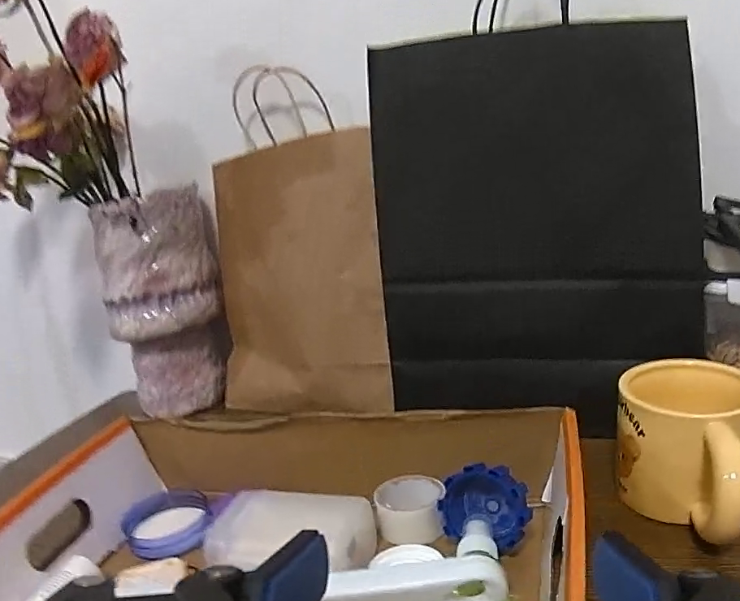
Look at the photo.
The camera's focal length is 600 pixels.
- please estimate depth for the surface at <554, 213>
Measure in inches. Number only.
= 17.1
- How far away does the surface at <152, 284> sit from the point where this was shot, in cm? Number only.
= 59.7
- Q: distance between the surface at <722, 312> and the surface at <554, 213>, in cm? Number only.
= 15.0
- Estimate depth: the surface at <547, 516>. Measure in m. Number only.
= 0.332
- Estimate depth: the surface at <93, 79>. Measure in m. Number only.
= 0.431
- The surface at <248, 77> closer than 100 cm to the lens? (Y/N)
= Y
